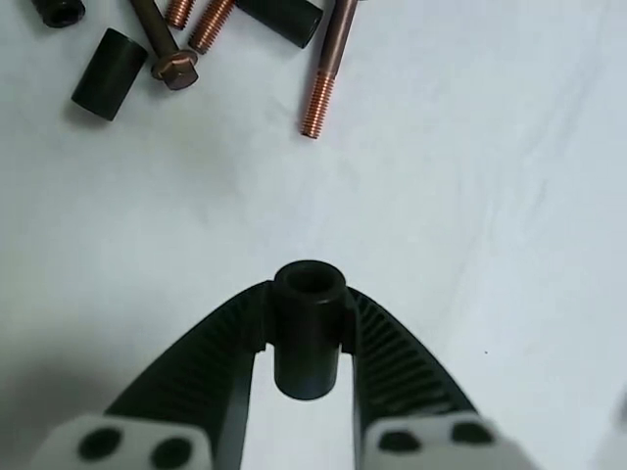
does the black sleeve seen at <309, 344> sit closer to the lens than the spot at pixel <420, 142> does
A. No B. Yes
B
